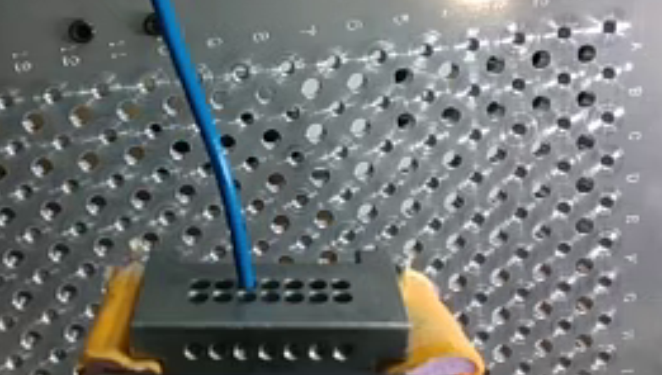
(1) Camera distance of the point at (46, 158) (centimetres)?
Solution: 32.1 centimetres
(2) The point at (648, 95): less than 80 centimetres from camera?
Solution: yes
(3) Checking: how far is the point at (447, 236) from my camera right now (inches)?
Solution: 14.2 inches
